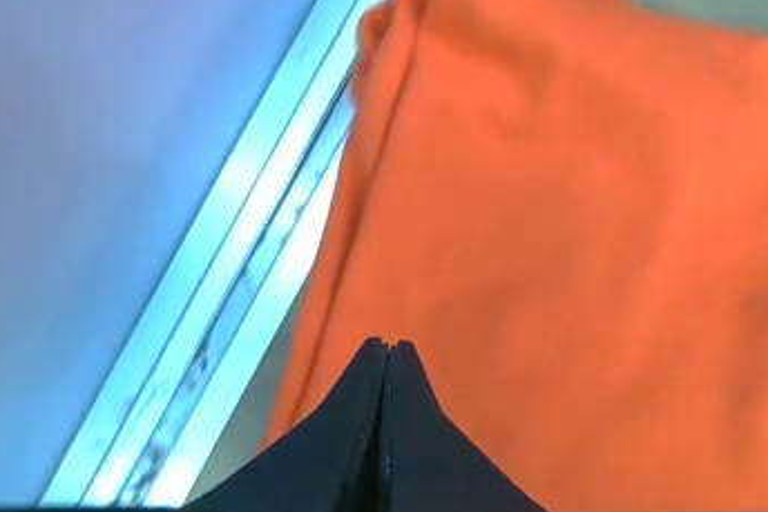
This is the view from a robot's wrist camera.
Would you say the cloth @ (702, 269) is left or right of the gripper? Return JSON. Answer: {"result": "right"}
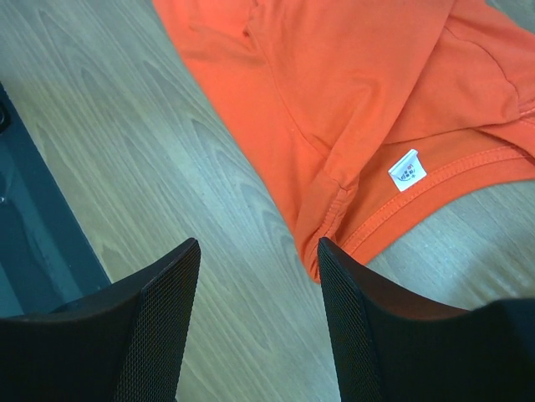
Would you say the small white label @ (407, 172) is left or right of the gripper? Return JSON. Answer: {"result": "right"}
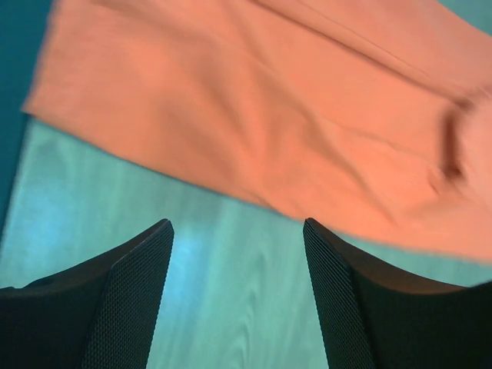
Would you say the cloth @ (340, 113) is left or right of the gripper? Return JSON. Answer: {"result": "right"}
